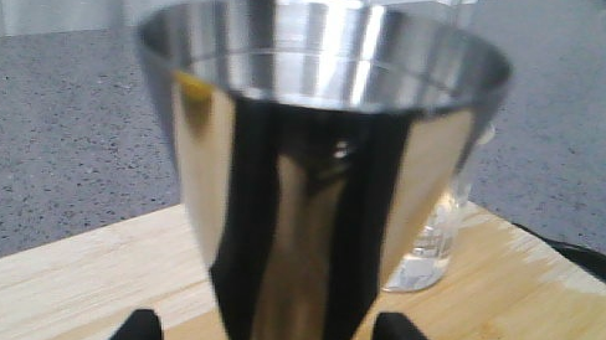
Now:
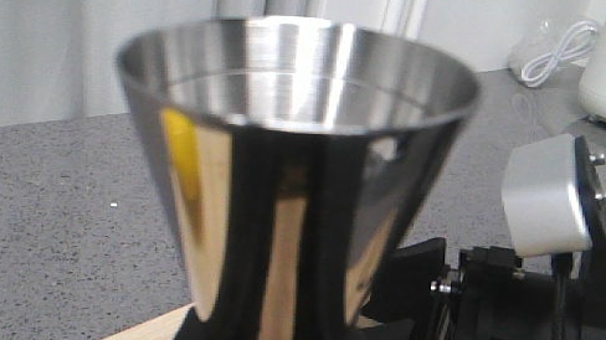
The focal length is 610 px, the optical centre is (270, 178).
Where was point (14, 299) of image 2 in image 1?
[43, 185]
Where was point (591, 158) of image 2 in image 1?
moved
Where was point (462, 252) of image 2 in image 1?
moved
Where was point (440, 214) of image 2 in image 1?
[536, 111]
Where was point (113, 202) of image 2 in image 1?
hidden
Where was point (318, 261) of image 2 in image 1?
moved
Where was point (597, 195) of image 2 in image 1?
moved
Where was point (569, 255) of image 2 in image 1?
moved
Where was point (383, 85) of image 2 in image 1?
moved
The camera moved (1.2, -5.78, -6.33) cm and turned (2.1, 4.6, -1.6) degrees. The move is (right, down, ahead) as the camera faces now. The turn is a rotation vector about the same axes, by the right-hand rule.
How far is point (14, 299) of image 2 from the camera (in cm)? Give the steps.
In image 1: (43, 185)
Lens distortion: small
With the camera's turn undone = (43, 185) rotated by (-2.1, -4.6, 1.6) degrees = (-15, 201)
Shift in y = 201 - 299 = -98 px
Pixels from centre = 201 - 178 = 23 px
Depth = (focal length · move down - pixels from centre · move ahead) / shift = (610 · (-5.78) - 23 · (-6.33)) / (-98) = (-3525.8 - (-145.59)) / (-98) = -3380.21 / (-98) = 34.5 cm
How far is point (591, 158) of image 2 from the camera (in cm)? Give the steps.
In image 1: it moved, so can't triangulate
Depth ≈ 21.3 cm
